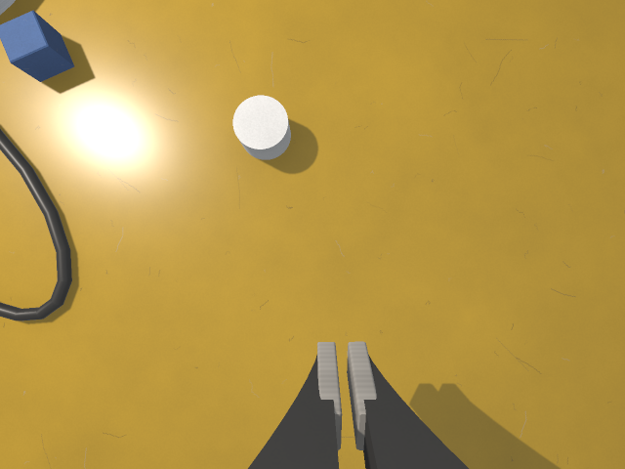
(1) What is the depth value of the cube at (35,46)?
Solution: 7.0 inches
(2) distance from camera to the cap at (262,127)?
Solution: 6.9 inches
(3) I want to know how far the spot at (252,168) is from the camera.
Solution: 7.6 inches
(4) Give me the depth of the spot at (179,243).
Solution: 7.6 inches
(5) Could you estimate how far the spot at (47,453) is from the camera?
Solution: 7.3 inches
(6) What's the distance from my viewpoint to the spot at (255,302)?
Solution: 7.5 inches
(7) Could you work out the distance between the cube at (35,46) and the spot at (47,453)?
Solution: 8.1 inches
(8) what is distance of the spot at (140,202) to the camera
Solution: 7.6 inches
